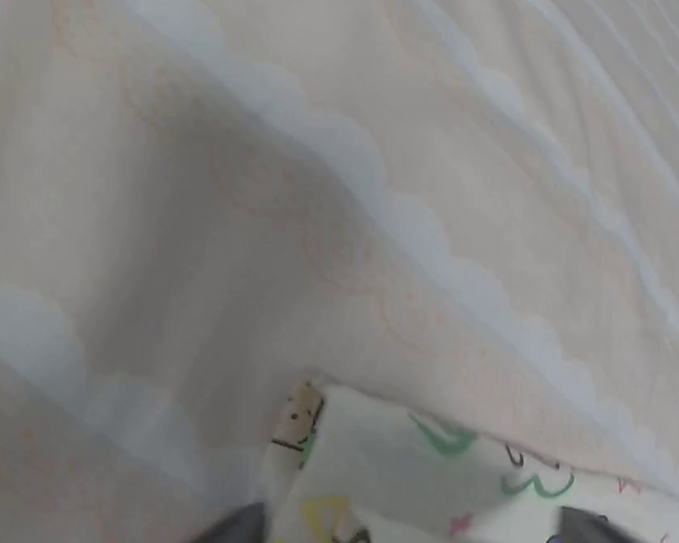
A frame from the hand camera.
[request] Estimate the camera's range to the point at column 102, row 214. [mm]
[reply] Roughly 86 millimeters.
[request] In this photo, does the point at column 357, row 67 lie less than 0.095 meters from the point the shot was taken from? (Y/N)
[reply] N.
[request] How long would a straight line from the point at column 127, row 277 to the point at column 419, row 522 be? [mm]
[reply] Roughly 82 millimeters.
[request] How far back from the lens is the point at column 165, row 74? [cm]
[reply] Roughly 9.6 centimeters.
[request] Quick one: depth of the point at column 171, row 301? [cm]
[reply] Roughly 8.9 centimeters.
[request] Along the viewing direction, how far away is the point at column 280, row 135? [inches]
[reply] Roughly 4.1 inches.
